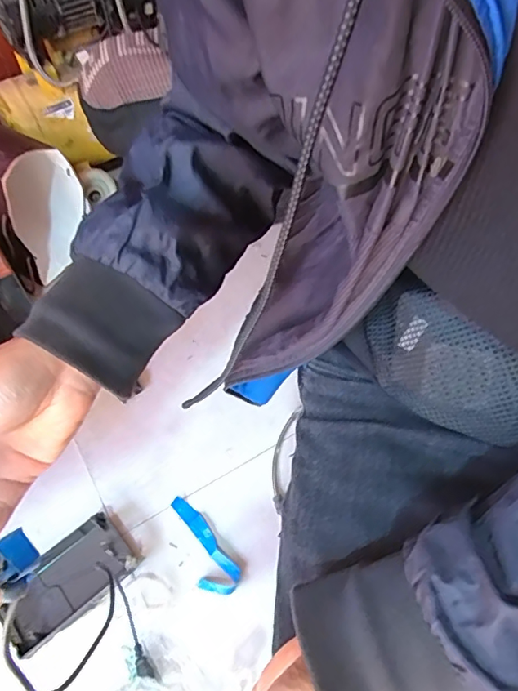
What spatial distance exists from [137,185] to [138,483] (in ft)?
1.850

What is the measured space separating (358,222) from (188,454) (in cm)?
64.0

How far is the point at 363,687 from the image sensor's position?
0.831ft

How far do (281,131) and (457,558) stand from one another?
0.274m

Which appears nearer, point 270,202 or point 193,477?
point 270,202

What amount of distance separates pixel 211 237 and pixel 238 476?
0.546m

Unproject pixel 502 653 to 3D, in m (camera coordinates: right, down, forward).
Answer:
(0.115, 0.145, 0.235)

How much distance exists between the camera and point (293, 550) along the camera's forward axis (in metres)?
0.363

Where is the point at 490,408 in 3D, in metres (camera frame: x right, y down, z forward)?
(0.145, 0.040, 0.312)

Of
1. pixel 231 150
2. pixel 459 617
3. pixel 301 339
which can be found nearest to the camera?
pixel 459 617

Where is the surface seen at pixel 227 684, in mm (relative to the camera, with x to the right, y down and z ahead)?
(-41, 443, 651)

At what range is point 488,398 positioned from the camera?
12.18 inches

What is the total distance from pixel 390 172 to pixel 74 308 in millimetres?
201

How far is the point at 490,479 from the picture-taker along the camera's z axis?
0.340 m

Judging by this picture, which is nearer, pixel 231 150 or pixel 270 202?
pixel 231 150

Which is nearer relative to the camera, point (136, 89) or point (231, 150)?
point (231, 150)

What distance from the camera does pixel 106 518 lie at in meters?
0.763

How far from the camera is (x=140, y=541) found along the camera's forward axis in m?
0.748

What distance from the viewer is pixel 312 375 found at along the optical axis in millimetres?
433

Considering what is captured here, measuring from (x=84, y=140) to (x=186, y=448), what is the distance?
0.698 meters

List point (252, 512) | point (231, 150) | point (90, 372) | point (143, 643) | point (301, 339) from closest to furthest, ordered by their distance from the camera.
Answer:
1. point (90, 372)
2. point (231, 150)
3. point (301, 339)
4. point (143, 643)
5. point (252, 512)

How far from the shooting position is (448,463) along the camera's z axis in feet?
1.183

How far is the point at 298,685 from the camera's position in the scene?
0.850 ft
